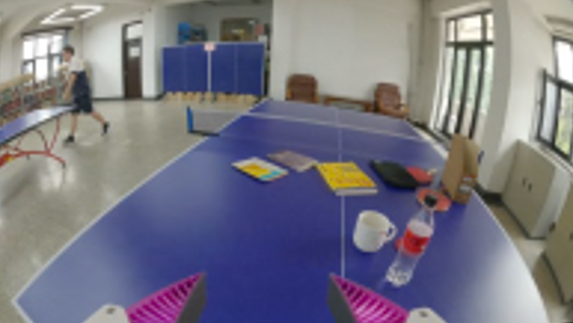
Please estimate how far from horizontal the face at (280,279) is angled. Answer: 0 degrees
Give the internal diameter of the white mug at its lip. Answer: 82 mm
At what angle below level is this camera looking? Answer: 22 degrees
